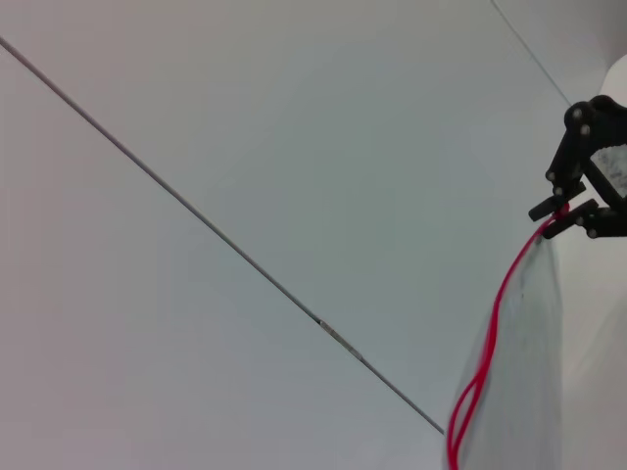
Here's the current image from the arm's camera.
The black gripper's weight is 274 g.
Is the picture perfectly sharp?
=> No, it's somewhat soft
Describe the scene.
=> A pale, smooth surface fills most of the view, crossed by a long, thin diagonal seam. A black gripper reaches in from the right edge. A thin red strand runs from its tips down to the bottom of the photo.
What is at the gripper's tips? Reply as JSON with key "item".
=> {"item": "thin red strand"}
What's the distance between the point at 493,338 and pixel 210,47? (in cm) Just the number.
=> 33.8
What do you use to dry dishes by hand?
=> A tea towel
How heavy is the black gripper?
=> 274 g
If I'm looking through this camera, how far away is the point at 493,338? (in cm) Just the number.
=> 52.8
